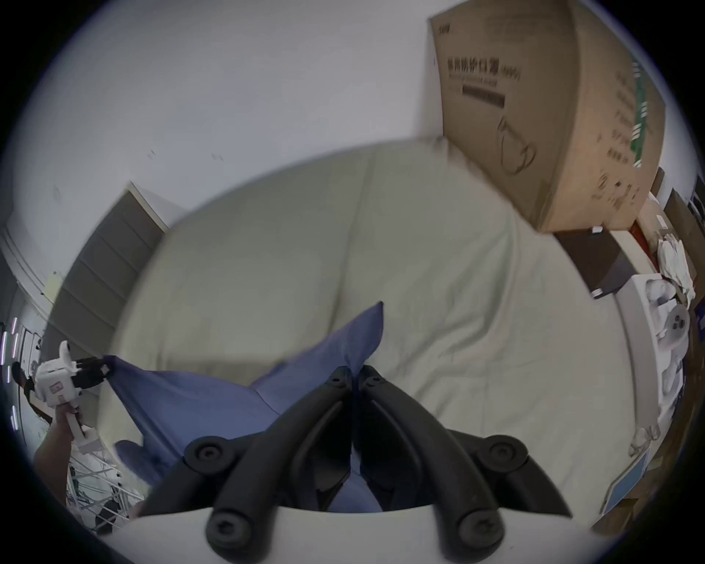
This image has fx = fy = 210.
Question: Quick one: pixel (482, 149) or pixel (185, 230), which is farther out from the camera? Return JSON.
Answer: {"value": "pixel (185, 230)"}

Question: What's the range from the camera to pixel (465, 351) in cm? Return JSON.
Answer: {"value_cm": 23.3}

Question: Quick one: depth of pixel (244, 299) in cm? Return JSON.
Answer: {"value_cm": 37.6}

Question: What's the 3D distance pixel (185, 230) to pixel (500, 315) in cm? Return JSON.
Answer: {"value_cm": 115.1}

